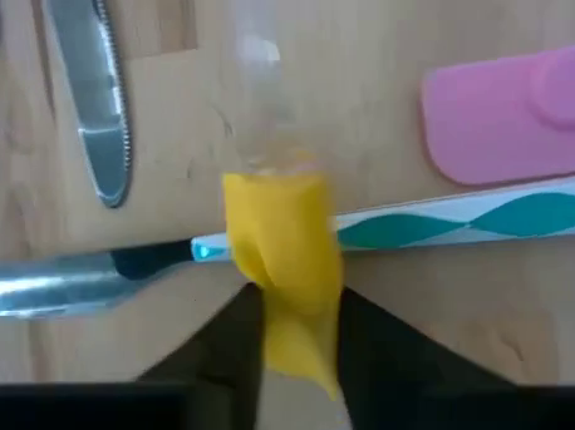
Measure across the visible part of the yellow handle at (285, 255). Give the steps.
Physical size ≈ 5.5 cm
Endpoints: (273, 167), (302, 376)
Size in pixels = √((302 - 273)² + (376 - 167)²) = 211 px
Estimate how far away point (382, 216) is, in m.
0.10
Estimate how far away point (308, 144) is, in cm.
10.9
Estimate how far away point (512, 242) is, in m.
0.10
